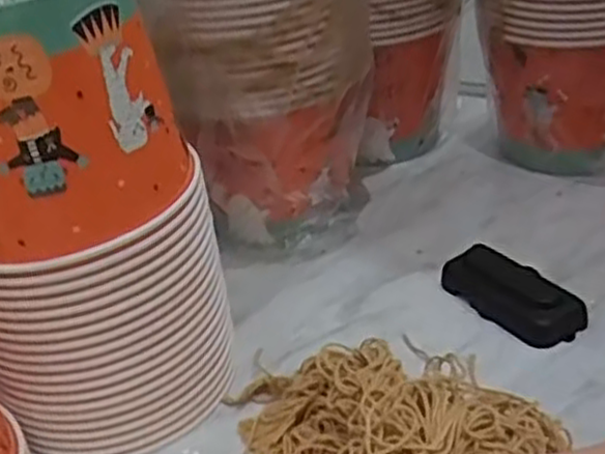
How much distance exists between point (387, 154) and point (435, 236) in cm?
14.5

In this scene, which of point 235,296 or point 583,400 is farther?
point 235,296

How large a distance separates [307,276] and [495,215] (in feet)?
0.580

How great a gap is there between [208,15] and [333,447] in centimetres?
30.4

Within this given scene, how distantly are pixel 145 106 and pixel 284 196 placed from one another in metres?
0.217

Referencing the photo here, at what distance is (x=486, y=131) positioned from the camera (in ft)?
2.606

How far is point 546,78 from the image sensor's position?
67.0cm

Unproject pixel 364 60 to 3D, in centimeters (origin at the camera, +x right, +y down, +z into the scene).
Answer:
(5.1, -13.7, 63.6)

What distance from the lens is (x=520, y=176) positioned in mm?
734

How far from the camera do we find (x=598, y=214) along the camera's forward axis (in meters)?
0.655

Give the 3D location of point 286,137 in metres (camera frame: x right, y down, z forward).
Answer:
(-0.013, -0.070, 0.604)

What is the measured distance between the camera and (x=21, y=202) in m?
0.400

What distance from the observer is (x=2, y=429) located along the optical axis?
43.8cm

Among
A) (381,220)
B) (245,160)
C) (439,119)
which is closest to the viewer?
(245,160)

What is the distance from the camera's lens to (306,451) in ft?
1.481

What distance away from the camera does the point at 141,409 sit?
484 mm

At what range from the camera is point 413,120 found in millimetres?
761

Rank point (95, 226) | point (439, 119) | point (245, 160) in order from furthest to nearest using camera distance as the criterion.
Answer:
point (439, 119) → point (245, 160) → point (95, 226)

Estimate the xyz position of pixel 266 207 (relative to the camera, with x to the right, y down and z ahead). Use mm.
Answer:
(-30, -16, 646)

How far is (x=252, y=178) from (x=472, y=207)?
20.8 centimetres

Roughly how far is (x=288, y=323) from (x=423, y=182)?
225 mm

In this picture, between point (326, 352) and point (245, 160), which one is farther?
point (245, 160)

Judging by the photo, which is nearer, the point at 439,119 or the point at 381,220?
the point at 381,220
